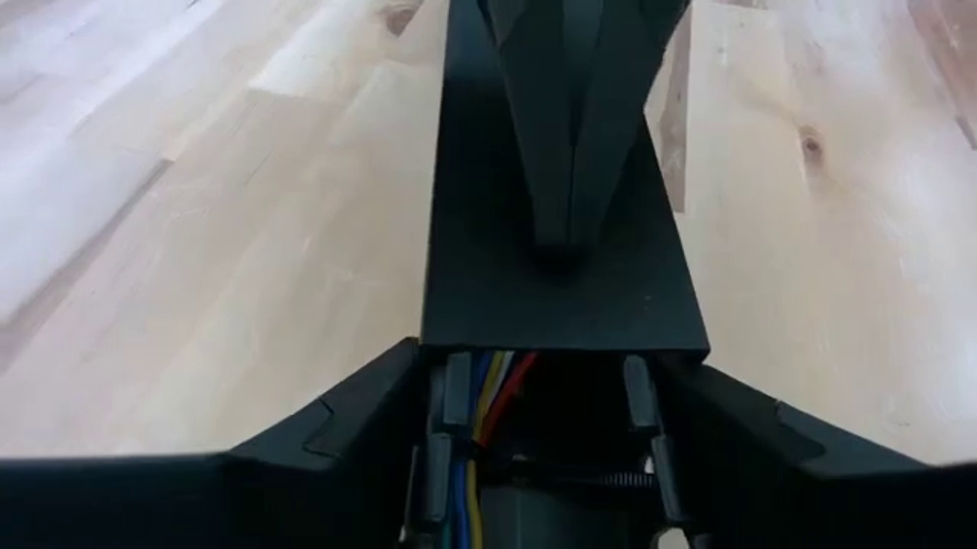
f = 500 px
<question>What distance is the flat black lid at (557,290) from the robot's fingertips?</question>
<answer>2.3 centimetres.</answer>
